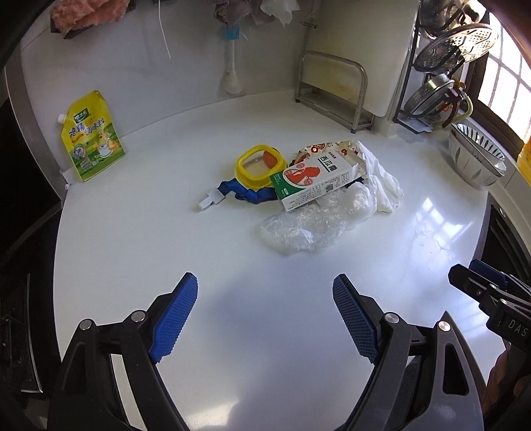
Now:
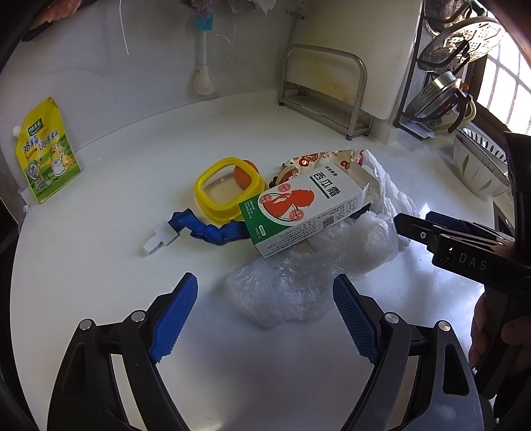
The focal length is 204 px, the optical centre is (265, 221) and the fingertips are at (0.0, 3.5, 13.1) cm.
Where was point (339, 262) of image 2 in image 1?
[336, 215]
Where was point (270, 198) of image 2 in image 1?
[291, 172]
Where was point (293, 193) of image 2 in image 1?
[306, 169]
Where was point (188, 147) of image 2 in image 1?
[223, 135]
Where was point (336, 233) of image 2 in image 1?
[335, 196]
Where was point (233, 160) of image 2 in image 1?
[263, 147]
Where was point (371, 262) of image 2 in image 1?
[358, 215]
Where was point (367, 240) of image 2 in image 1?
[355, 200]
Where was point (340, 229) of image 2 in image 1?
[338, 194]
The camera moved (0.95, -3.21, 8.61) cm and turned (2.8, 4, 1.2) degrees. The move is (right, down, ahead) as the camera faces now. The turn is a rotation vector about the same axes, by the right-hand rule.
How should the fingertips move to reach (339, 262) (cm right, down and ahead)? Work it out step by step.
Match in image 1: (336, 215)
Lens distortion: too large to triangulate
Depth: about 15.0 cm
Right of the camera: about 5.8 cm
Down from the camera: about 3.2 cm
From the fingertips = (right, down, depth) - fingertips = (5.8, 3.2, 15.0) - (0.0, 3.5, 13.1) = (5.8, -0.3, 1.9) cm
Between the fingers? no
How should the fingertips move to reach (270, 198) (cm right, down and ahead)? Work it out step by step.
Match in image 1: (291, 172)
Lens distortion: too large to triangulate
Depth: about 17.5 cm
Right of the camera = (x - centre x) * depth / focal length = (270 - 265) * 17.5 / 204 = 0.4 cm
Down from the camera = (y - centre y) * depth / focal length = (198 - 221) * 17.5 / 204 = -2.0 cm
From the fingertips = (right, down, depth) - fingertips = (0.4, -2.0, 17.5) - (0.0, 3.5, 13.1) = (0.4, -5.5, 4.4) cm
Between the fingers? no
